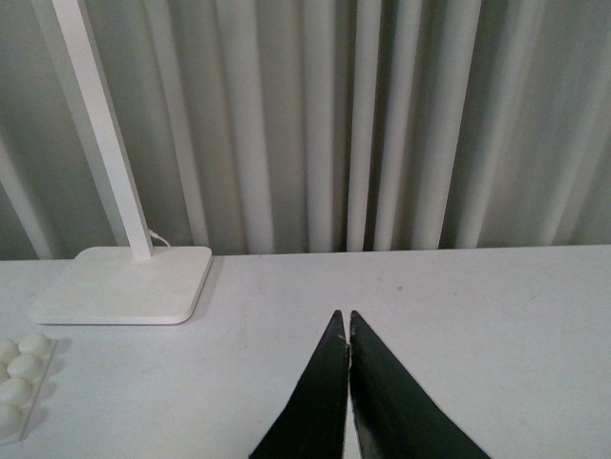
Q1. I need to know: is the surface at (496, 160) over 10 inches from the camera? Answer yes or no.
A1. yes

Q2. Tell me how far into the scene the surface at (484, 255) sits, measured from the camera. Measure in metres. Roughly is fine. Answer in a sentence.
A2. The camera is separated from the surface at (484, 255) by 0.58 metres.

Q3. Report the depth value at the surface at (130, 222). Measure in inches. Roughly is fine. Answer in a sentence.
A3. In camera coordinates, the surface at (130, 222) has a depth of 21 inches.

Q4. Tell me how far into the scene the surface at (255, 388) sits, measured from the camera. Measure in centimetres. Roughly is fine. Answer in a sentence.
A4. From the viewpoint of this photo, the surface at (255, 388) is 39 centimetres away.

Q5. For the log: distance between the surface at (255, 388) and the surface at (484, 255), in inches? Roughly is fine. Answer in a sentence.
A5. The distance from the surface at (255, 388) to the surface at (484, 255) is 16 inches.

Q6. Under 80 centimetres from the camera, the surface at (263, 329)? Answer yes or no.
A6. yes

